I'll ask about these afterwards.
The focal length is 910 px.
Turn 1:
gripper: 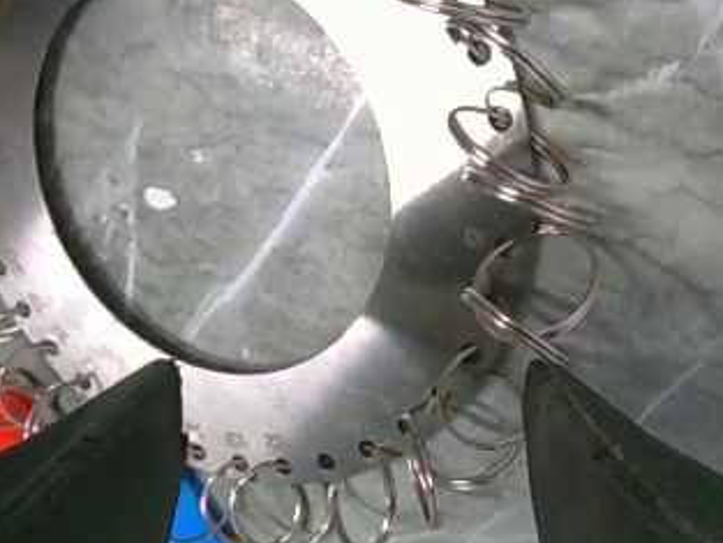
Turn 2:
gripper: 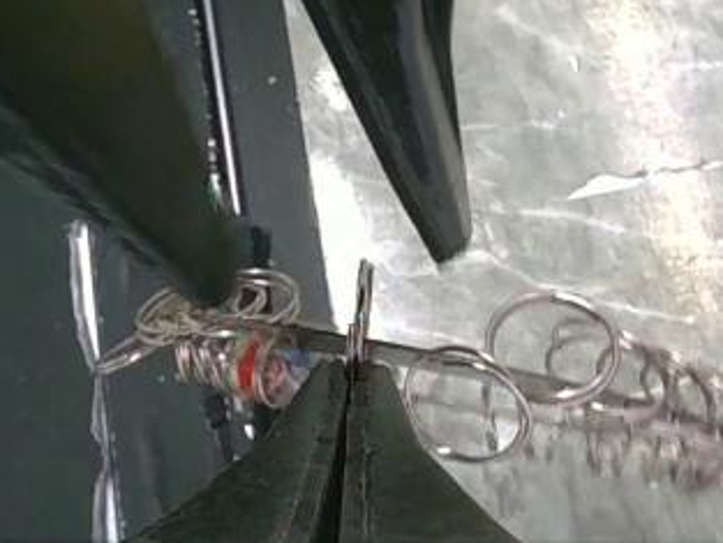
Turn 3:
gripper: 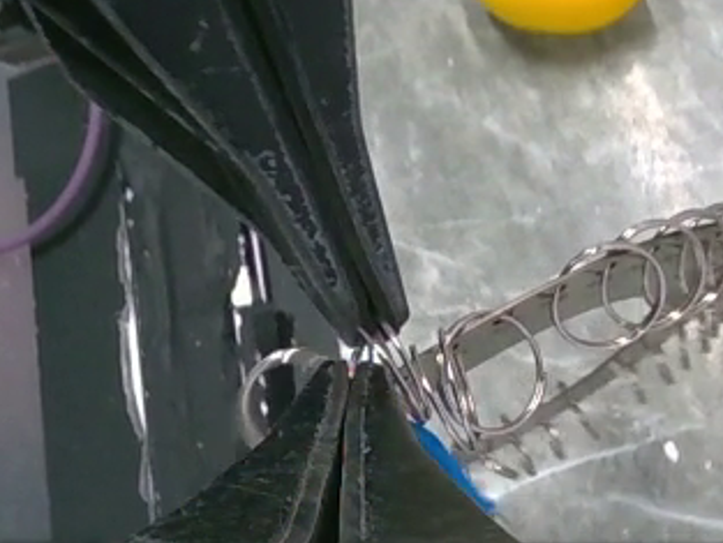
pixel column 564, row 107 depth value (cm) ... 43.2
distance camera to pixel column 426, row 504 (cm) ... 8.7
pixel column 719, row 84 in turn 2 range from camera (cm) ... 34.8
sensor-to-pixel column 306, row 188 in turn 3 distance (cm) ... 13.9
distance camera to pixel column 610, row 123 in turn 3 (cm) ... 42.3
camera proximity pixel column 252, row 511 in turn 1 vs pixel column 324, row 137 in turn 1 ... pixel column 324, row 137 in turn 1
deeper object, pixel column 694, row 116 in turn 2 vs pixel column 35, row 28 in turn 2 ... pixel column 694, row 116 in turn 2
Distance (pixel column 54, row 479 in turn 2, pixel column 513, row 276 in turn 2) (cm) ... 20.4
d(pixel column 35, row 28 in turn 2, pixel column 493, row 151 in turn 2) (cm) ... 27.7
